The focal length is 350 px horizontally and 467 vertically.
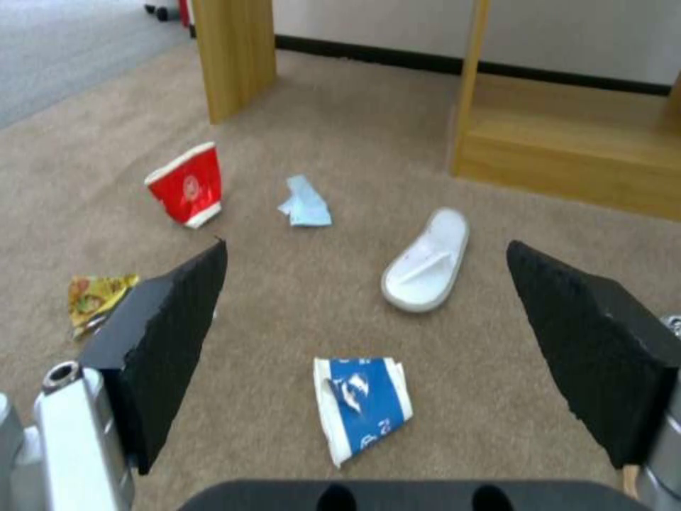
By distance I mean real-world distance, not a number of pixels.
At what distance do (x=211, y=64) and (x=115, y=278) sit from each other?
0.562 m

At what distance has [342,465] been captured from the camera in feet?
1.336

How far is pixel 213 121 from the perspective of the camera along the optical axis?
1005mm

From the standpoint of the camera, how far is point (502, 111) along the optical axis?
84.6 cm

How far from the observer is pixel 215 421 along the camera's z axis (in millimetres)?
441

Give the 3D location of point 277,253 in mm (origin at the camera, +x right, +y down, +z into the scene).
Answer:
(-121, 0, 649)

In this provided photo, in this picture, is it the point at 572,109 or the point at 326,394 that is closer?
the point at 326,394

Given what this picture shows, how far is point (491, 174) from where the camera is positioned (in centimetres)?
79.2

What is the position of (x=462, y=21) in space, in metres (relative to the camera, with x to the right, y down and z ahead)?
(0.444, -0.633, 1.227)

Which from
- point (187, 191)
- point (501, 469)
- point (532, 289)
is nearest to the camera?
point (532, 289)

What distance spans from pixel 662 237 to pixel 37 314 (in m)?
1.166

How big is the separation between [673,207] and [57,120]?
161.2 centimetres

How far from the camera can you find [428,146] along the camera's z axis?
3.045 ft

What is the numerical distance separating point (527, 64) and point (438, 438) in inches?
46.58

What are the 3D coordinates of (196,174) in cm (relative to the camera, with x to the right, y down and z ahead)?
(-29.1, -11.9, 68.2)

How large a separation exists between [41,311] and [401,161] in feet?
2.520

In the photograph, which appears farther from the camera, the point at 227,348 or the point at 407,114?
the point at 407,114

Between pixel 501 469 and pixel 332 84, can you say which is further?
pixel 332 84

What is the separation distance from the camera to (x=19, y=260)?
0.632 meters

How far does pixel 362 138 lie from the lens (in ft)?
3.140

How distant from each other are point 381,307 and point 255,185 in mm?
403

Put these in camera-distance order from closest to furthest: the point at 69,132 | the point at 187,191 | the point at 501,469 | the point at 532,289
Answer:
the point at 532,289 < the point at 501,469 < the point at 187,191 < the point at 69,132

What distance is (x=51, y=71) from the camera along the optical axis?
1.304m
